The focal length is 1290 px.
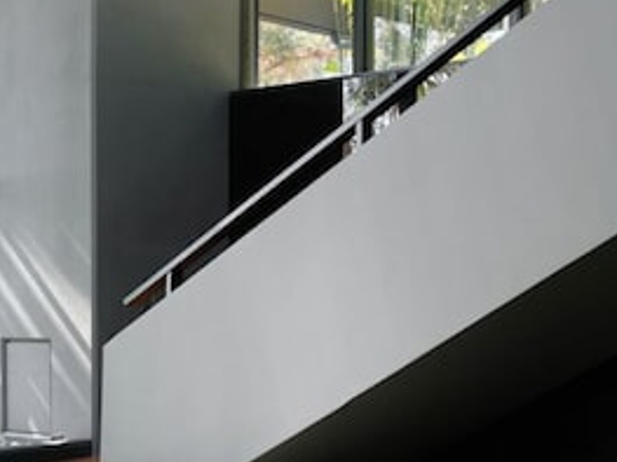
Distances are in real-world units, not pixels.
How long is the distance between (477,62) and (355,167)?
685 millimetres

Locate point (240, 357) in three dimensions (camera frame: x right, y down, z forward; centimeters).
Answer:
(-29, 55, 560)

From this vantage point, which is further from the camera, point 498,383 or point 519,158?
point 498,383

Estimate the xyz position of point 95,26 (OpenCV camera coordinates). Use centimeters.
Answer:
(-131, -126, 819)

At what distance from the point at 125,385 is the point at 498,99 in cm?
262

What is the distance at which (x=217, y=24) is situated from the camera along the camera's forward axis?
885 centimetres

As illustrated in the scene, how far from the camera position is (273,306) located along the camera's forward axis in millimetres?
5418

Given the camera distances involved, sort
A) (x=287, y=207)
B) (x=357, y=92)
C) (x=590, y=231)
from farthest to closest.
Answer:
(x=357, y=92)
(x=287, y=207)
(x=590, y=231)

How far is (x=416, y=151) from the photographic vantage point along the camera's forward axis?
483cm

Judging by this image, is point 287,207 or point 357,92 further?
point 357,92

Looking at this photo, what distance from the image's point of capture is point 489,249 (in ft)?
15.1

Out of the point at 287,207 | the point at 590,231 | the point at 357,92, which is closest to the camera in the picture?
the point at 590,231

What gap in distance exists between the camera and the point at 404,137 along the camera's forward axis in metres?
4.87

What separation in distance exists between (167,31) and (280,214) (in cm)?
353

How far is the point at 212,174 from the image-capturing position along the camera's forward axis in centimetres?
882

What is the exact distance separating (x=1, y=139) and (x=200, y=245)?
11.5 ft

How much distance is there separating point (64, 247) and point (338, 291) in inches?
143

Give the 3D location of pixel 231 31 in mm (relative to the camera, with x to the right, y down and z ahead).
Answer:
(-519, -1357, 8945)

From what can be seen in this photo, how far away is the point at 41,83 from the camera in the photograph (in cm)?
851

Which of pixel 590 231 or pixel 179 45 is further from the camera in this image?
pixel 179 45

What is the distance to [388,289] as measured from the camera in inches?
194

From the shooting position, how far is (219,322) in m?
5.70

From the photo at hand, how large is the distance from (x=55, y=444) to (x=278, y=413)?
2.77m
